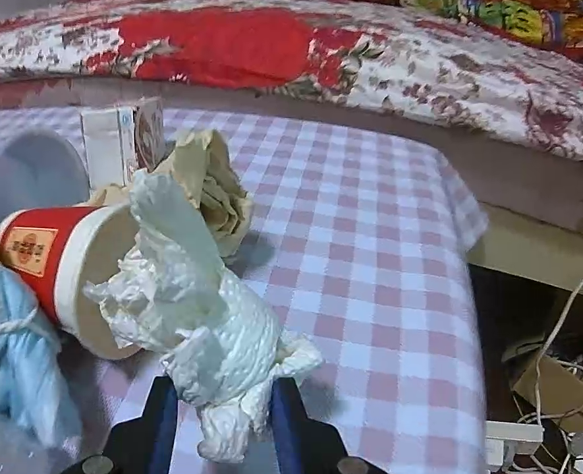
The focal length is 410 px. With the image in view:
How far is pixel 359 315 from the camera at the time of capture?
0.20 m

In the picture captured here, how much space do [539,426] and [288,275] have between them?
0.61 meters

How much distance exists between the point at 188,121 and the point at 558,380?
72.1 cm

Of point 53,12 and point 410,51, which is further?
point 53,12

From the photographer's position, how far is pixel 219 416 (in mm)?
108

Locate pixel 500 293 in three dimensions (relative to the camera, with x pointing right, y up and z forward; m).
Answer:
(0.493, -0.114, 0.846)

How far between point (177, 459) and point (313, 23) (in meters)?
0.47

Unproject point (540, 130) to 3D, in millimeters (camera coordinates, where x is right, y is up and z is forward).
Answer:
(281, 124, 379)

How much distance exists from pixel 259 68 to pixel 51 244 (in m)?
0.34

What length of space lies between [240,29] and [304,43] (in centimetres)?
8.2

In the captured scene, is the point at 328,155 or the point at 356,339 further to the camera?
the point at 328,155

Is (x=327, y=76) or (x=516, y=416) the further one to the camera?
(x=516, y=416)

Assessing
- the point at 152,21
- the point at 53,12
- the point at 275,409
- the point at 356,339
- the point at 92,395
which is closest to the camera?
the point at 275,409

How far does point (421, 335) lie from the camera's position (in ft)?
0.65

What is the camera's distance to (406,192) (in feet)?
1.01

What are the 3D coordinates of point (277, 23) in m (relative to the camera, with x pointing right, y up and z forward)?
(-0.008, 0.260, 0.444)

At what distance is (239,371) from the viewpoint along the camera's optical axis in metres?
0.11

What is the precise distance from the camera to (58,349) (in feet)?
0.46

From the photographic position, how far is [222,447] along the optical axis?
106mm

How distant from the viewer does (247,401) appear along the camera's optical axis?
0.11 meters

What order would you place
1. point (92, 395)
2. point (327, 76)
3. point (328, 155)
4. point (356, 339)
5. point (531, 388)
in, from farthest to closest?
point (531, 388)
point (327, 76)
point (328, 155)
point (356, 339)
point (92, 395)

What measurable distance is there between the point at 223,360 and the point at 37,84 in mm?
537

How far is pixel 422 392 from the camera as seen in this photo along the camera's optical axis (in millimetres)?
170
